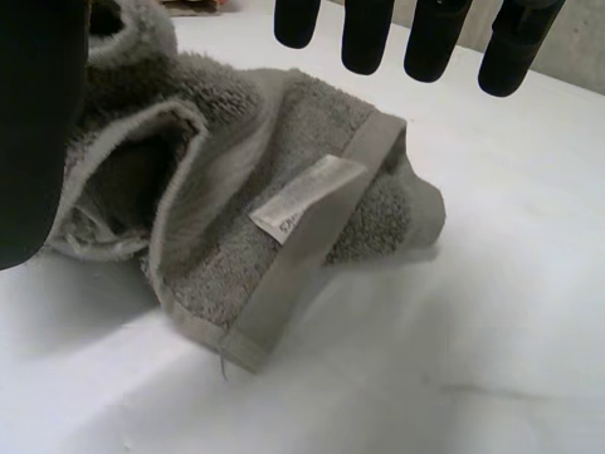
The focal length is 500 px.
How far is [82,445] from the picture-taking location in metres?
0.16

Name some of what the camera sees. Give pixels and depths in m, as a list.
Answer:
- towel [223,240]: 0.213 m
- white label [303,201]: 0.220 m

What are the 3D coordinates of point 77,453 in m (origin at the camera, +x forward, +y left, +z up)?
(0.154, 0.071, -0.072)

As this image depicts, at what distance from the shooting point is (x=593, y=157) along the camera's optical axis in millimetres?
407

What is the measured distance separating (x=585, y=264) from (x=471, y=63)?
1.227 ft

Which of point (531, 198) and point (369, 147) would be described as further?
point (531, 198)

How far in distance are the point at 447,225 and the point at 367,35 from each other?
0.17 metres

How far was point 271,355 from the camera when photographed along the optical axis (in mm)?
196

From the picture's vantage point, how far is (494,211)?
0.31 m

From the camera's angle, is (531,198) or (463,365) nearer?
(463,365)

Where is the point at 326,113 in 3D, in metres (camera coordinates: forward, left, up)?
(0.247, -0.012, 0.056)

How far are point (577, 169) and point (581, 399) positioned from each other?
0.23 m

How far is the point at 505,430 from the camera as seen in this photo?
0.19 metres

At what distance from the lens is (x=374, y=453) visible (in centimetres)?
17.0

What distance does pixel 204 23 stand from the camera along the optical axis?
1.754 ft

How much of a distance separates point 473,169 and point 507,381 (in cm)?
18.3

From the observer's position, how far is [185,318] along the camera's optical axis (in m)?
0.20
